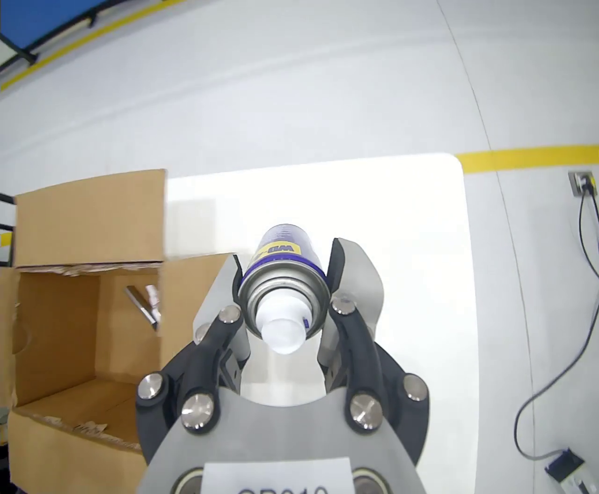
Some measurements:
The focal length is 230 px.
In terms of distance to the camera, which is greater: pixel <462, 341> or the blue-and-yellow-labelled spray can seen at <287, 258>?
1: the blue-and-yellow-labelled spray can seen at <287, 258>
2: pixel <462, 341>

2: pixel <462, 341>

Please report the distance between the lens and pixel <254, 268>.
1: 14.9 cm
2: 10.4 cm

2: 10.4 cm

Tell me the distance from the viewpoint to pixel <108, 375>.
1: 20.3 cm
2: 44.3 cm

2: 44.3 cm

